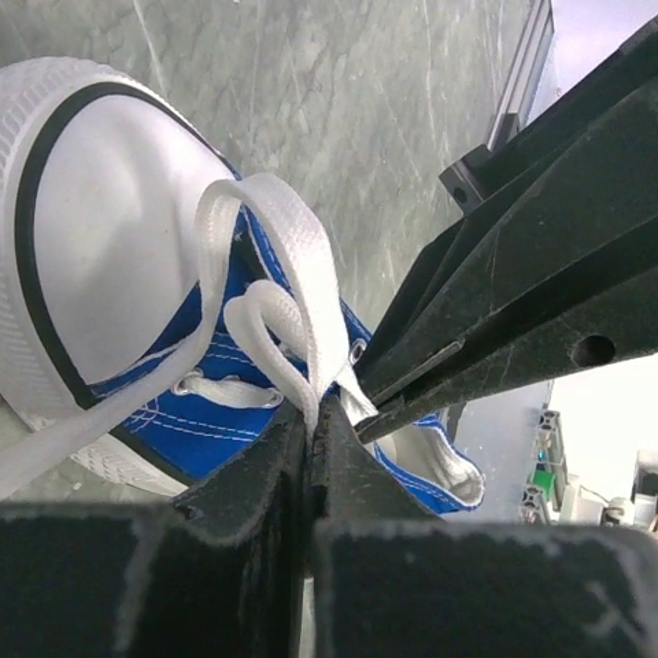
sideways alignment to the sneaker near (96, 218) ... Left: 0.045 metres
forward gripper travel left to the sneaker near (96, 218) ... 0.015 metres
